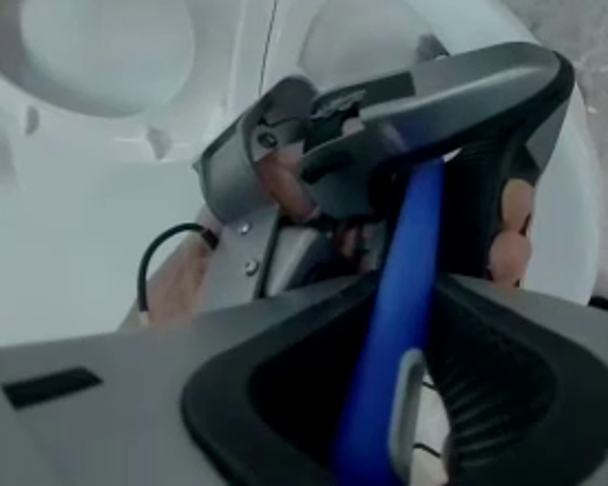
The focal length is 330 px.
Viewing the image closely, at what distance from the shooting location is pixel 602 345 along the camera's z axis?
56mm

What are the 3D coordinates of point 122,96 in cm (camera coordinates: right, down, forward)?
(-26.5, -18.3, 43.8)

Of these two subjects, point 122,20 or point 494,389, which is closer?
point 494,389

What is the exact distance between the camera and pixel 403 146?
11.2cm

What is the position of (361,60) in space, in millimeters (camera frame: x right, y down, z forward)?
(75, -264, 436)

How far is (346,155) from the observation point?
4.96 inches

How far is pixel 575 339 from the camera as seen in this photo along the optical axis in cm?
6.1

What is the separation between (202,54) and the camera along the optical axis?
1.244ft

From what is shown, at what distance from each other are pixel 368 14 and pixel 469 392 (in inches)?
17.03

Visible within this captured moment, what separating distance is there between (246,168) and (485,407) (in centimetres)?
11.6

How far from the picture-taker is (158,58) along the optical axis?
16.30 inches

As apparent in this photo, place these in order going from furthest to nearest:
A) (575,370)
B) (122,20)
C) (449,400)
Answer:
(122,20), (449,400), (575,370)

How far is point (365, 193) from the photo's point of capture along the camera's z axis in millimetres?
134

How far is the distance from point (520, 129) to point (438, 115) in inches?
1.24

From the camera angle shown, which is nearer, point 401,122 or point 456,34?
point 401,122

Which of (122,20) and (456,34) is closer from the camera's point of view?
(456,34)

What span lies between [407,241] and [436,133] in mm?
39

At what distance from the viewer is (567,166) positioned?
0.125 meters

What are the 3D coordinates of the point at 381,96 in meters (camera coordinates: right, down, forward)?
(0.027, -0.054, 0.113)

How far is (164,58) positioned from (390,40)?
1.047 ft

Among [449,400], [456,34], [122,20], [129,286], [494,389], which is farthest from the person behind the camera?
[129,286]

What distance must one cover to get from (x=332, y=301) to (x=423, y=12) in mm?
184

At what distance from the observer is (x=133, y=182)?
77.6 centimetres
